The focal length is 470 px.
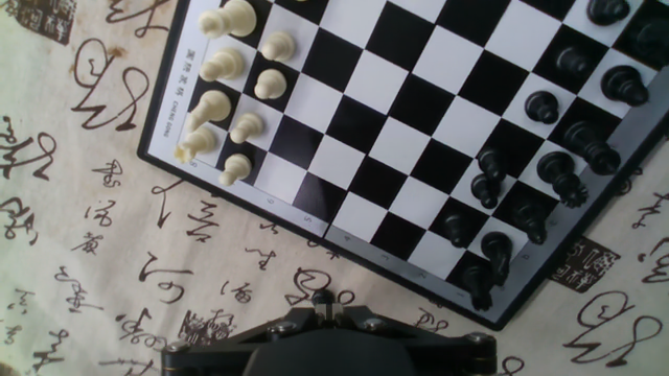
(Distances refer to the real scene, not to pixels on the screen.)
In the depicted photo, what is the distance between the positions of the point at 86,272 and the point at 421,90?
247 millimetres

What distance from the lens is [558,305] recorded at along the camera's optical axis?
26.2 centimetres

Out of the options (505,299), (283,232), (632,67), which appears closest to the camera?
(632,67)

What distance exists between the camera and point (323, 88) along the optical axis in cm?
22.2

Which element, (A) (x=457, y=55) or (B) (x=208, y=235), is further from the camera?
(B) (x=208, y=235)

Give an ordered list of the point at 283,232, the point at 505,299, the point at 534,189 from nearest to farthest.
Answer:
the point at 534,189
the point at 505,299
the point at 283,232

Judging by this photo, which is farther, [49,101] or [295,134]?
[49,101]

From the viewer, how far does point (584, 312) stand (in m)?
0.262

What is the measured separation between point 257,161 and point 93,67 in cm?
10.3

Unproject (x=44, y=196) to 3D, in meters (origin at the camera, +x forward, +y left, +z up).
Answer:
(0.292, 0.181, -0.008)

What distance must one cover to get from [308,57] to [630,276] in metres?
0.199

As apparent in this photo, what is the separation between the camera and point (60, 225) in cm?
29.9

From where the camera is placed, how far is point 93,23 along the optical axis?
243 millimetres

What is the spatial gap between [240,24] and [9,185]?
0.196 metres

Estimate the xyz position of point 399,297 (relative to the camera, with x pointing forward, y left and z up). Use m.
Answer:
(0.279, -0.037, -0.067)

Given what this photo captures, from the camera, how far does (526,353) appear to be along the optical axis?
0.914ft

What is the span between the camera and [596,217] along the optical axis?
9.33 inches

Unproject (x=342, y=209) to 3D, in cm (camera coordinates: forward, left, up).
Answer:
(24.6, -0.2, -1.4)

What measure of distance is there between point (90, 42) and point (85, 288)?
16.6cm

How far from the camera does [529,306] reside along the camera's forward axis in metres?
0.265

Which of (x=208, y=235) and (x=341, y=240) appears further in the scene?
(x=208, y=235)

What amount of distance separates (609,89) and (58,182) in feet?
0.974

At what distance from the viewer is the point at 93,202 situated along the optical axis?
0.945ft
